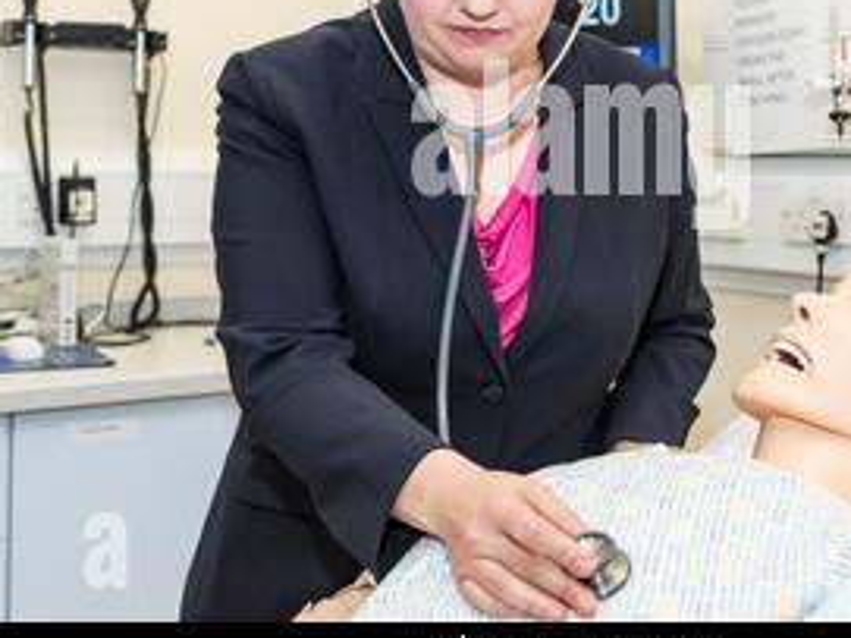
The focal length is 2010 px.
**Question:** Can u tell how long the black blazer at (384, 303) is
**Answer:** Approximately 2 ft

**Question:** 3 ft wide hole, the black blazer at (384, 303) pass or not
**Answer:** Yes

